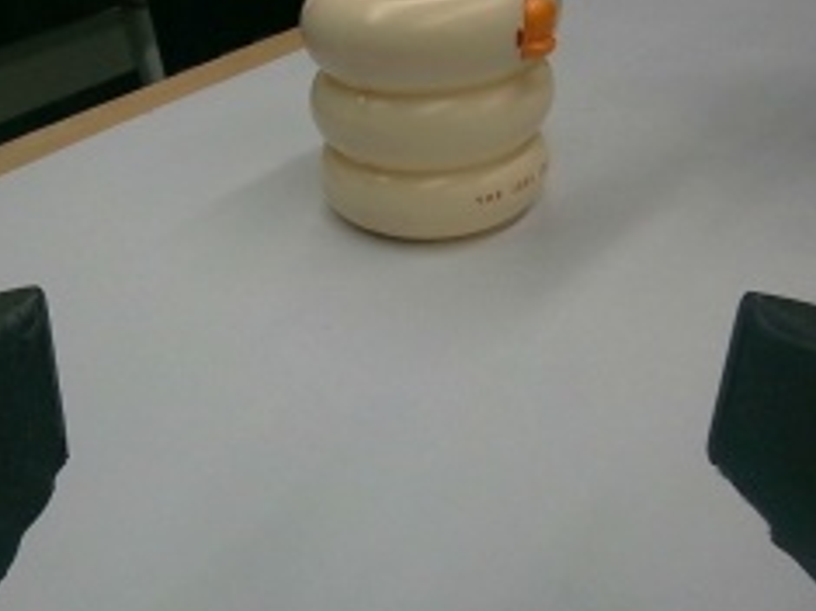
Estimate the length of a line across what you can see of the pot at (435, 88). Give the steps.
Actual size: about 9.8 cm
Edge pixels: (310, 91), (553, 91)
Size in pixels = 553 - 310 = 243 px
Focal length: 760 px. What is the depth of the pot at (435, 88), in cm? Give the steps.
Depth = focal length * actual size / size in pixels = 760 * 9.8 / 243 = 30.7 cm
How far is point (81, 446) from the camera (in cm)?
25.3
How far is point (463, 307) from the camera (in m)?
0.292
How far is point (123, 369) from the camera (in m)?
0.283
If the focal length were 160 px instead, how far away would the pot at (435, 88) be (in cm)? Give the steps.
Depth = focal length * actual size / size in pixels = 160 * 9.8 / 243 = 6.5 cm
